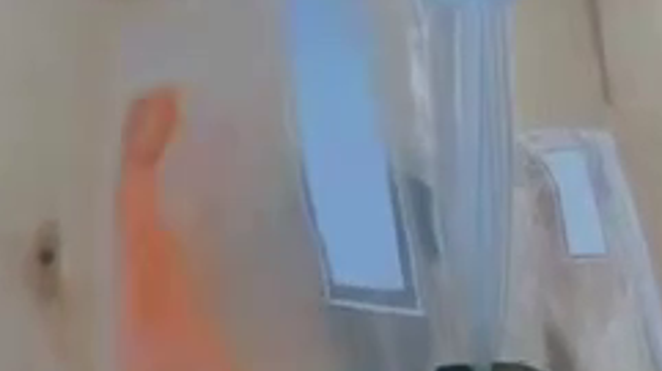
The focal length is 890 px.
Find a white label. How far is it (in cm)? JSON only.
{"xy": [564, 160], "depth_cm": 37.1}
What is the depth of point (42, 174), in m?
0.291
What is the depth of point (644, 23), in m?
0.417
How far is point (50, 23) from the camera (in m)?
0.308
